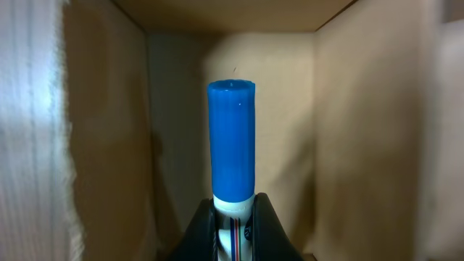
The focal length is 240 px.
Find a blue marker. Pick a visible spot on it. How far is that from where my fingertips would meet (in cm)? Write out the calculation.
Where the fingertips would meet: at (229, 215), depth ≈ 9.5 cm
Blue marker: at (230, 93), depth ≈ 6.8 cm
Ahead = object depth - fingertip depth = 6.8 - 9.5 = -2.7 cm
Right of the fingertips ≈ 0.0 cm
Down from the fingertips ≈ -4.5 cm
Distance = √(ahead² + right² + down²) = √((-2.7)² + 0.0² + (-4.5)²) = 5.2 cm
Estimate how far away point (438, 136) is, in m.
0.198
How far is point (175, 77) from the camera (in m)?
0.182
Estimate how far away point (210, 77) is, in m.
0.183
